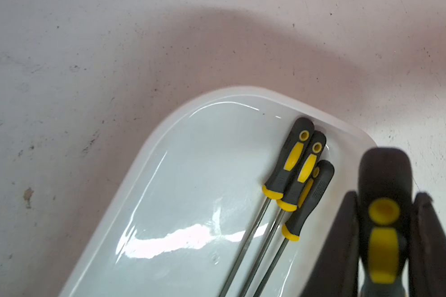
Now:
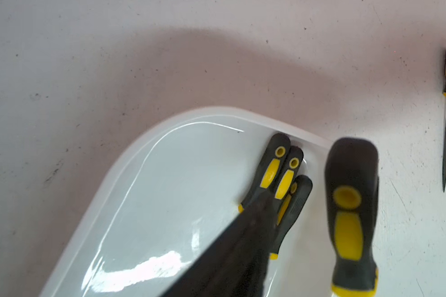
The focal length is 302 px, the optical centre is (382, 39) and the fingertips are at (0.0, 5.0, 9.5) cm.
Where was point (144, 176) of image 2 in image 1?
[174, 151]
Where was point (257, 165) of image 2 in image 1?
[281, 148]
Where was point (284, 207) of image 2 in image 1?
[306, 190]
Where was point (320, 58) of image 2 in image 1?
[345, 44]
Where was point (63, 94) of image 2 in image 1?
[99, 67]
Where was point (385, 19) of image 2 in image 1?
[410, 7]
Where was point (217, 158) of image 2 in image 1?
[243, 138]
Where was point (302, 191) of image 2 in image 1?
[324, 176]
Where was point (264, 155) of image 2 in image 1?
[288, 138]
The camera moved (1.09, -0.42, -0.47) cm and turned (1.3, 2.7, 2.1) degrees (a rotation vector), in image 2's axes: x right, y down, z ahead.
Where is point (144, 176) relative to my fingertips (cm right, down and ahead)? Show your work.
Match in image 1: (174, 151)
Lens distortion: small
Corrected for the turn = (174, 151) rotated by (-1.3, -2.7, -2.1) degrees = (155, 171)
Disparity in x = 155 − 144 = 11 px
Pixels from centre = 155 − 382 = -227 px
Depth = (focal length × move right − pixels from centre × move ahead) / disparity = (302 × 1.09 − (-227) × (-0.47)) / 11 = (329.18 − 106.69) / 11 = 222.49 / 11 = 20.2 cm
Right of the camera ≈ -16.1 cm
Down from the camera ≈ 8.6 cm
Offset = (right, down, depth) − fingertips = (-16.1, 8.6, 20.2) − (0.0, 5.0, 9.5) = (-16.1, 3.6, 10.7) cm
Between the fingers? no
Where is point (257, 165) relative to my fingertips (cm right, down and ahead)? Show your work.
Match in image 1: (281, 148)
Lens distortion: small
Corrected for the turn = (281, 148) rotated by (-1.3, -2.7, -2.1) degrees = (268, 162)
Disparity in x = 268 − 257 = 11 px
Pixels from centre = 268 − 382 = -114 px
Depth = (focal length × move right − pixels from centre × move ahead) / disparity = (302 × 1.09 − (-114) × (-0.47)) / 11 = (329.18 − 53.58) / 11 = 275.6 / 11 = 25.1 cm
Right of the camera ≈ -10.4 cm
Down from the camera ≈ 9.8 cm
Offset = (right, down, depth) − fingertips = (-10.4, 9.8, 25.1) − (0.0, 5.0, 9.5) = (-10.4, 4.8, 15.6) cm
Between the fingers? no
